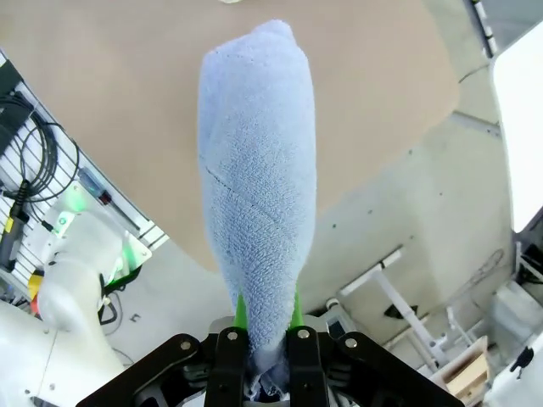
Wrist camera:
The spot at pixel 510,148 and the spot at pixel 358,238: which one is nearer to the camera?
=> the spot at pixel 510,148
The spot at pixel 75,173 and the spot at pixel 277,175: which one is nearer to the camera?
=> the spot at pixel 277,175
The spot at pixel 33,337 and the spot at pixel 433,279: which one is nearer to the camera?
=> the spot at pixel 33,337
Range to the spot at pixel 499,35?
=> 137.5 cm
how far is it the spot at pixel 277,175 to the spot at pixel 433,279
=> 252.2 cm
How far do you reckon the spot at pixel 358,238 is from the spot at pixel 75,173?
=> 158.4 cm
